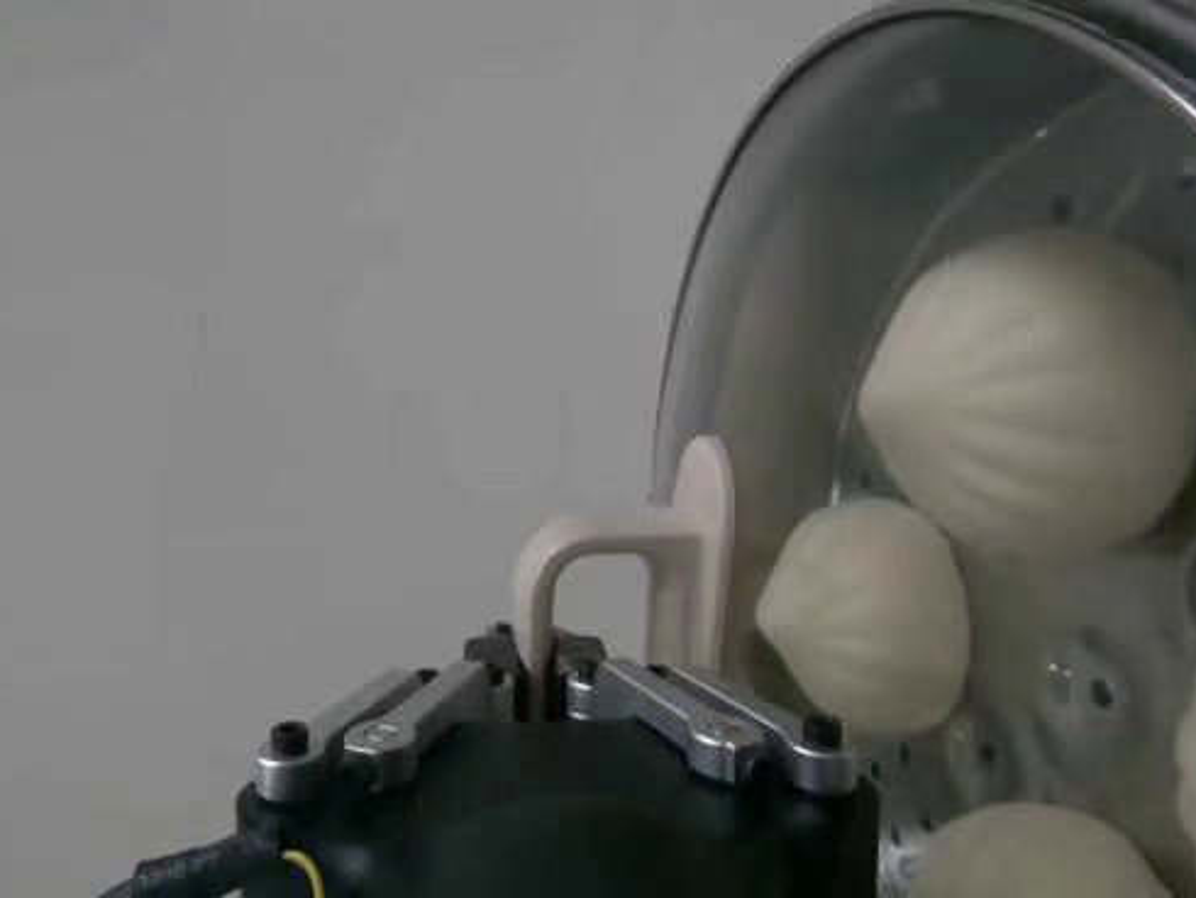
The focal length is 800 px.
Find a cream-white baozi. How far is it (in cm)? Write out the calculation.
Pixel: (862, 608)
Edge pixels: (862, 499), (862, 730)
Size in pixels = 730 − 499 = 231 px
Real size ≈ 7.3 cm
Distance = focal length × real size ÷ size in pixels = 800 × 7.3 ÷ 231 = 25.3 cm
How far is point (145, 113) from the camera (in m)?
0.46
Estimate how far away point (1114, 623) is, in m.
0.19
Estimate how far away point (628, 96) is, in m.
0.47
